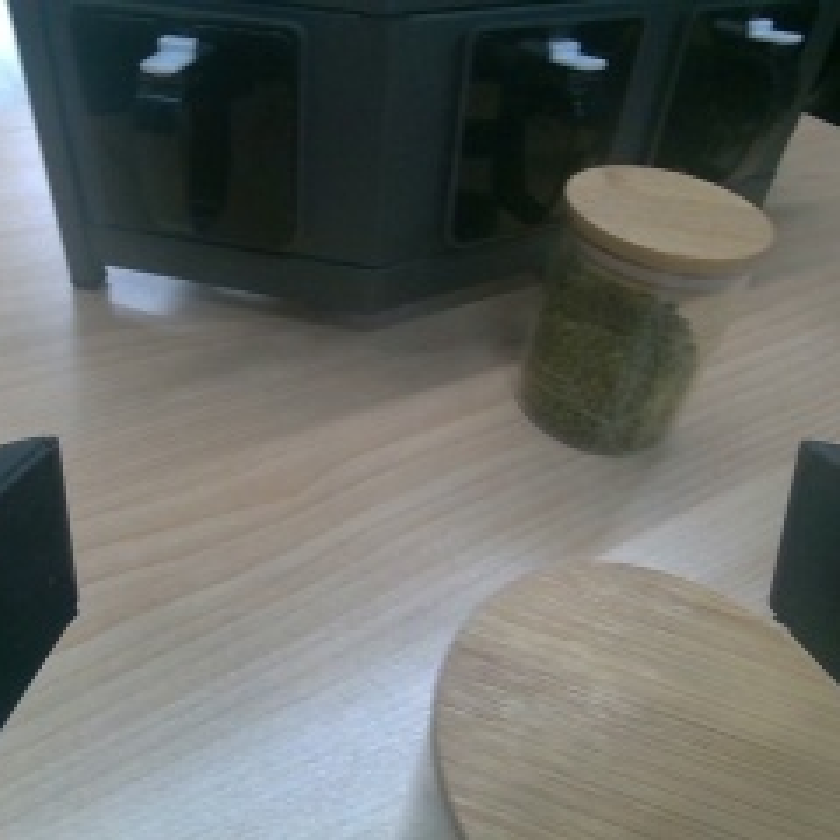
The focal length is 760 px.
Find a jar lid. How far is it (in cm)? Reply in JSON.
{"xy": [673, 222], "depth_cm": 24.1}
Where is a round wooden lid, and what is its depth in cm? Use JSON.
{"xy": [642, 719], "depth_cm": 11.3}
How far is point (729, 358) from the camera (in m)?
0.338
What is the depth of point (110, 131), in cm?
28.2
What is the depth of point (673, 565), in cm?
24.7
